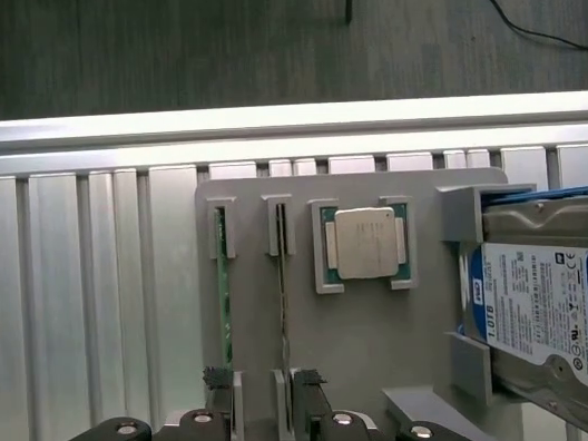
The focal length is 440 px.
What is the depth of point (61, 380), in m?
0.28
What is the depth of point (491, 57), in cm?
117.8
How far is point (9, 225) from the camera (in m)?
0.28
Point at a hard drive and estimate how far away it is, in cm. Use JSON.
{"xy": [530, 280], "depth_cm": 21.5}
